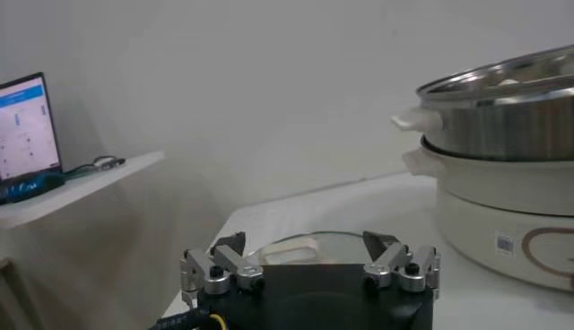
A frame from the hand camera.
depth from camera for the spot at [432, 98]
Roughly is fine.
34 cm
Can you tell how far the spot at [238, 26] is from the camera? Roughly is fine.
68 cm
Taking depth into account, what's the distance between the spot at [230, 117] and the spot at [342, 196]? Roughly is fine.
34 cm
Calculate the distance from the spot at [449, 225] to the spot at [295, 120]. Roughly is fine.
44 cm
